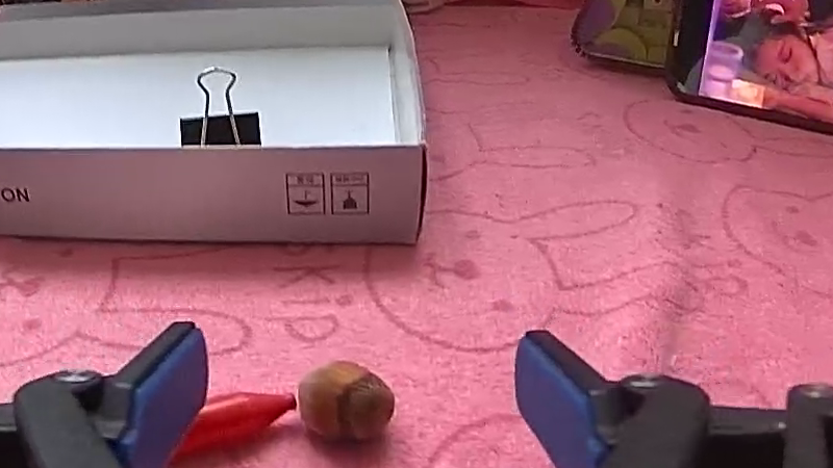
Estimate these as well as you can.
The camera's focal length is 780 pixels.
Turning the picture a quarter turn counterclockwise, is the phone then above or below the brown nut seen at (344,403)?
Above
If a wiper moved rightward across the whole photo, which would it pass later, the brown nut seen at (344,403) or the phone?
The phone
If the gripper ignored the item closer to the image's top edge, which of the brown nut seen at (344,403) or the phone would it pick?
The brown nut
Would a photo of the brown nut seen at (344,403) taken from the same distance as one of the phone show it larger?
No
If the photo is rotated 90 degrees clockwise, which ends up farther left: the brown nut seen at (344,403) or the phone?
The brown nut
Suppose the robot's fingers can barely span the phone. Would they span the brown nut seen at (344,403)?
Yes
